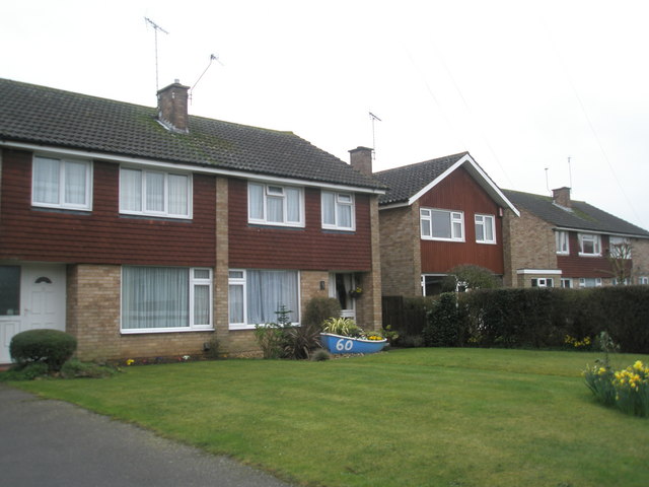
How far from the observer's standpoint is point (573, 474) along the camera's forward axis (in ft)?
19.3

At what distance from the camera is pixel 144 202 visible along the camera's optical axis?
1723cm

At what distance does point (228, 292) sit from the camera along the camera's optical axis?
1870 centimetres

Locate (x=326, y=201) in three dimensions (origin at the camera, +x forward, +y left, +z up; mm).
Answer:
(21500, -52, 1429)

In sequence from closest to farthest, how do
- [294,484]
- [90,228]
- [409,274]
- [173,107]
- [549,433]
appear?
[294,484] < [549,433] < [90,228] < [173,107] < [409,274]

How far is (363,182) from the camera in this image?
2214cm

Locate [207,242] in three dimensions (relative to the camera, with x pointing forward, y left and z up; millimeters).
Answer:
(18297, 3385, 15)

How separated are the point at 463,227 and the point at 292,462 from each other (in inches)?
898

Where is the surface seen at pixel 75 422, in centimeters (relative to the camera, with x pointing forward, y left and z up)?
(870, 342, -246)

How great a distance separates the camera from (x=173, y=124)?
2016 cm

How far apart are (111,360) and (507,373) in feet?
31.9

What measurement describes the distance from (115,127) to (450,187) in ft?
49.4

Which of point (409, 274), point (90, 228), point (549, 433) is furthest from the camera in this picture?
point (409, 274)

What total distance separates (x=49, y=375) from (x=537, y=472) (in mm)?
10571

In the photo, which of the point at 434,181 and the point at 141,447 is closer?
the point at 141,447

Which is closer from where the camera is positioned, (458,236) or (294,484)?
(294,484)

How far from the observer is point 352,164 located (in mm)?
25328

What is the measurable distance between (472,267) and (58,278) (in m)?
15.5

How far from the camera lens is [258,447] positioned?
709 cm

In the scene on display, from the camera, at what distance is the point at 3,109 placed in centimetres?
1625

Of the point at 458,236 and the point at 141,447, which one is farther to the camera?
the point at 458,236

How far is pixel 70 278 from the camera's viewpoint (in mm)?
16125

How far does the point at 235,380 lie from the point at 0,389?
4318mm
